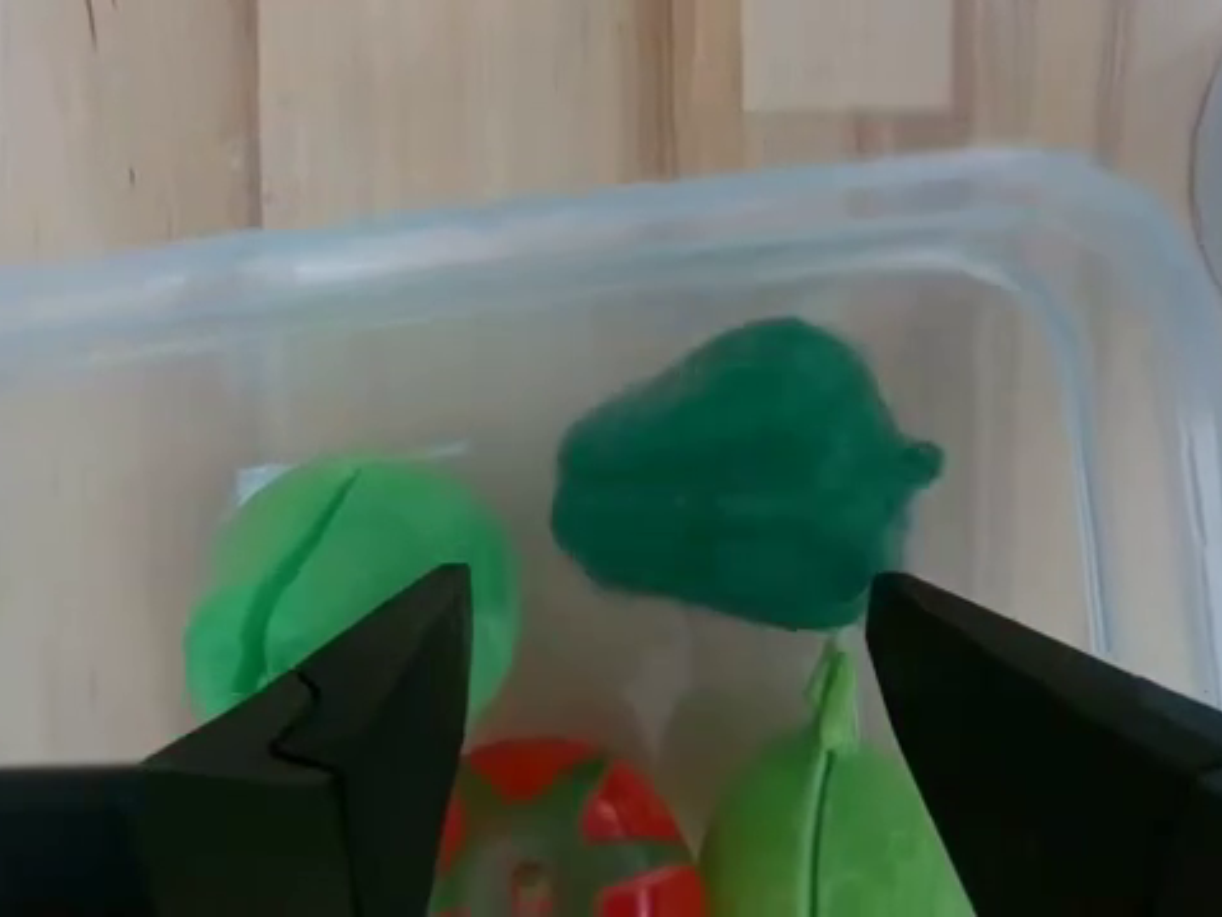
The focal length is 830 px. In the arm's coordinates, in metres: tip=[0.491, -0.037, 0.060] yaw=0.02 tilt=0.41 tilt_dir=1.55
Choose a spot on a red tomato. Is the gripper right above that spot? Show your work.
Red tomato: at (561, 841)
Spot straight below the gripper: (656, 595)
Gap right in the picture ~ -0.014 m
Gap up in the picture ~ -0.032 m
Picture right, in the arm's axes = (cos(yaw), sin(yaw)) = (cos(0.02), sin(0.02)) = (1.000, 0.020)
Picture up, in the arm's axes = (-sin(yaw), cos(yaw)) = (-0.020, 1.000)
Move = gap right * picture right + gap up * picture up = -0.014 * (1.000, 0.020) + (-0.032) * (-0.020, 1.000) = (-0.013, -0.032) m
Target = tip + move = (0.491, -0.037) + (-0.013, -0.032) = (0.478, -0.069) m
Distance to move = sqrt((-0.013)**2 + (-0.032)**2) = 0.035 m
Lined up (within 0.02 m)? 0.035 >= 0.02, so no
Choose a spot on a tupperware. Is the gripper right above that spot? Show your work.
Tupperware: at (36, 411)
Spot straight below the gripper: (656, 595)
Gap right in the picture ~ -0.114 m
Gap up in the picture ~ 0.030 m
Picture right, in the arm's axes = (cos(yaw), sin(yaw)) = (cos(0.02), sin(0.02)) = (1.000, 0.020)
Picture up, in the arm's axes = (-sin(yaw), cos(yaw)) = (-0.020, 1.000)
Move = gap right * picture right + gap up * picture up = -0.114 * (1.000, 0.020) + 0.030 * (-0.020, 1.000) = (-0.115, 0.028) m
Target = tip + move = (0.491, -0.037) + (-0.115, 0.028) = (0.376, -0.009) m
Distance to move = sqrt((-0.115)**2 + 0.028**2) = 0.118 m
Lined up (within 0.02 m)? 0.118 >= 0.02, so no
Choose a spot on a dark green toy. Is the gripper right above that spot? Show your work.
Dark green toy: at (742, 475)
Spot straight below the gripper: (656, 595)
Gap right in the picture ~ 0.012 m
Gap up in the picture ~ 0.018 m
Picture right, in the arm's axes = (cos(yaw), sin(yaw)) = (cos(0.02), sin(0.02)) = (1.000, 0.020)
Picture up, in the arm's axes = (-sin(yaw), cos(yaw)) = (-0.020, 1.000)
Move = gap right * picture right + gap up * picture up = 0.012 * (1.000, 0.020) + 0.018 * (-0.020, 1.000) = (0.012, 0.018) m
Target = tip + move = (0.491, -0.037) + (0.012, 0.018) = (0.503, -0.019) m
Distance to move = sqrt(0.012**2 + 0.018**2) = 0.022 m
Lined up (within 0.02 m)? 0.022 >= 0.02, so no
